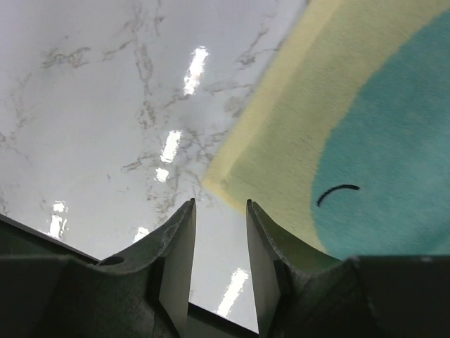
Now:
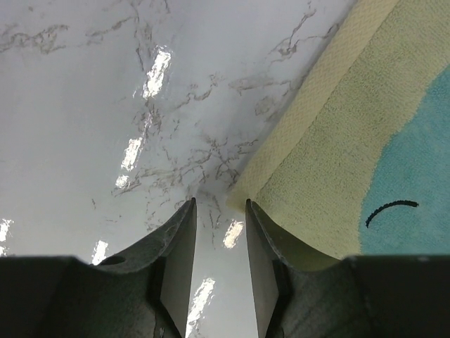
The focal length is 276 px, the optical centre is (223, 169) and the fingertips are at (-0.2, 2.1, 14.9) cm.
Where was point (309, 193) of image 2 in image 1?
[266, 177]
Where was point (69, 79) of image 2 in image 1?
[91, 85]
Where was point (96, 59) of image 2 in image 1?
[109, 71]
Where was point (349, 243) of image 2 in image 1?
[304, 219]
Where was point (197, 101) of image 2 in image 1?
[180, 101]
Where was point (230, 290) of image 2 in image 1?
[212, 254]
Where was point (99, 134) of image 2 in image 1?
[111, 126]
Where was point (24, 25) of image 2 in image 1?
[62, 48]
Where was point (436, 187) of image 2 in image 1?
[374, 173]
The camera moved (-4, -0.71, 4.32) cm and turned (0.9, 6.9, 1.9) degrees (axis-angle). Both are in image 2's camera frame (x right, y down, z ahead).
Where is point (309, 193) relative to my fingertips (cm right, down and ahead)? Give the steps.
Match in image 1: (266, 177)
Lens distortion: small
Corrected for the turn = (266, 177) rotated by (-0.9, -6.9, -1.9) degrees = (233, 180)
Disparity in x = 233 - 309 = -76 px
Pixels from centre = 233 - 223 = 10 px
Depth = (focal length × move right - pixels from centre × move ahead) / disparity = (276 × (-4) - 10 × 4.32) / (-76) = (-1104 - 43.2) / (-76) = -1147.2 / (-76) = 15.1 cm
Right of the camera = (x - centre x) × depth / focal length = (309 - 223) × 15.1 / 276 = 4.7 cm
Down from the camera = (y - centre y) × depth / focal length = (193 - 169) × 15.1 / 276 = 1.3 cm
From the fingertips = (right, down, depth) - fingertips = (4.7, 1.3, 15.1) - (-0.2, 2.1, 14.9) = (4.9, -0.8, 0.2) cm
Between the fingers? maybe
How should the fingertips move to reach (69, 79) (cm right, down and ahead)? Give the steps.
Match in image 1: (91, 85)
Lens distortion: small
Corrected for the turn = (91, 85) rotated by (-0.9, -6.9, -1.9) degrees = (45, 89)
Disparity in x = 45 - 69 = -24 px
Pixels from centre = 45 - 223 = -178 px
Depth = (focal length × move right - pixels from centre × move ahead) / disparity = (276 × (-4) - (-178) × 4.32) / (-24) = (-1104 - (-768.96)) / (-24) = -335.04 / (-24) = 14.0 cm
Right of the camera = (x - centre x) × depth / focal length = (69 - 223) × 14.0 / 276 = -7.8 cm
Down from the camera = (y - centre y) × depth / focal length = (79 - 169) × 14.0 / 276 = -4.6 cm
From the fingertips = (right, down, depth) - fingertips = (-7.8, -4.6, 14.0) - (-0.2, 2.1, 14.9) = (-7.6, -6.7, -0.9) cm
Between the fingers? no
